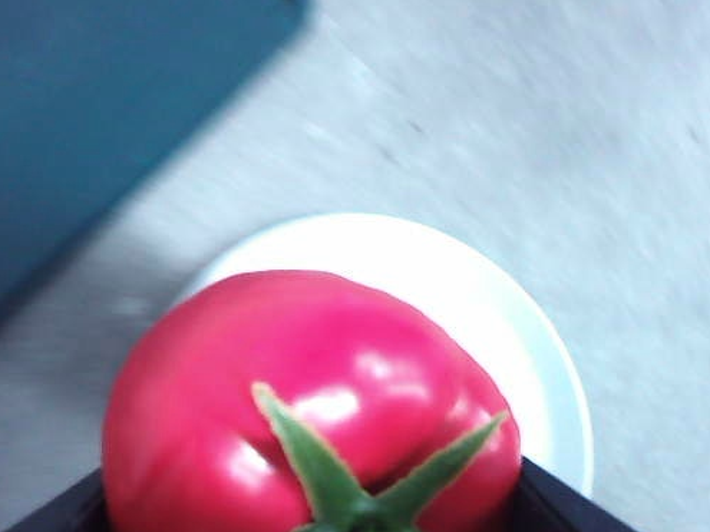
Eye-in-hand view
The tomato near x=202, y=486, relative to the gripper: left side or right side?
Left.
